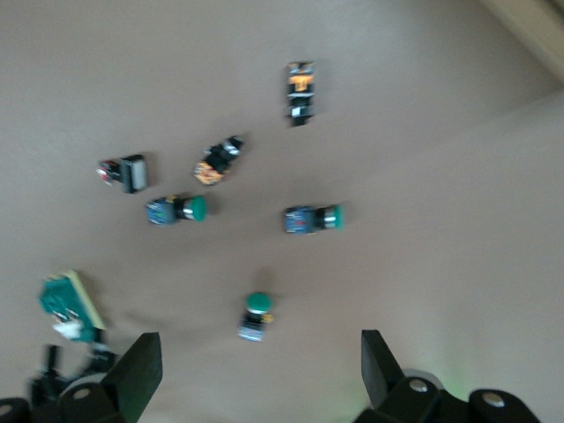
### So is the spot at [443, 293] further from the camera than 70cm, would you say? (Y/N)
N

### Depth of the load switch at pixel [70, 308] from the viewer? Round it.
approx. 54cm

### Identify whichever of the spot at [236, 49] and the spot at [304, 356] lies farther from the camera.
the spot at [304, 356]

### How far off is the spot at [330, 194] from whoever took this picture? Round it.
approx. 49cm

### Report the depth value at the spot at [284, 53]. Round it.
approx. 43cm

### Tell me how far into the scene the spot at [147, 166] sits, measured from the camera. Round it.
approx. 49cm

### need distance the load switch at pixel [70, 308] to the spot at [443, 293]
Round it.
approx. 60cm

### What's the straight distance from the spot at [284, 53] over to the spot at [304, 356]? Round it.
approx. 49cm

